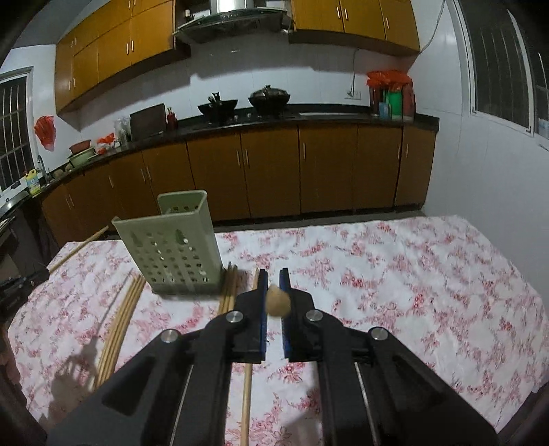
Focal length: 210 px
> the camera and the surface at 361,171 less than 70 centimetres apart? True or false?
False.
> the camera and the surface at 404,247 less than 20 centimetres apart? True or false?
False.
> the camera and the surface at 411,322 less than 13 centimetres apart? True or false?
False.
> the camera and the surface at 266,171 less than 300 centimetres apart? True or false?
True.
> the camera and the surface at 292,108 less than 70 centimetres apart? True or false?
False.
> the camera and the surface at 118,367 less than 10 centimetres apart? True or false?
False.
